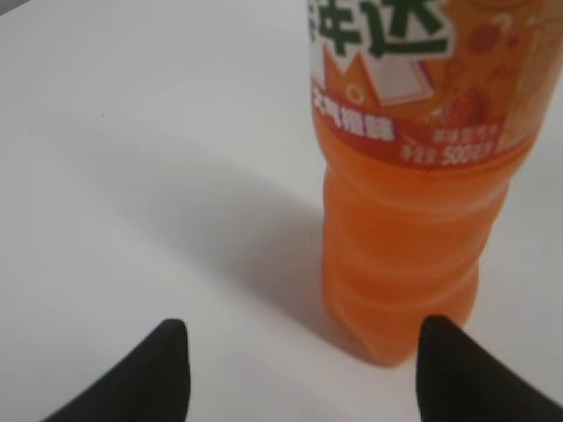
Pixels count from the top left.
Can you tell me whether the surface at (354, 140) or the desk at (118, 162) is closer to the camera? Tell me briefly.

The surface at (354, 140) is closer.

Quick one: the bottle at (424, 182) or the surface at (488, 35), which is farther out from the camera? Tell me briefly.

The bottle at (424, 182).

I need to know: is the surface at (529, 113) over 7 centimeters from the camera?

Yes

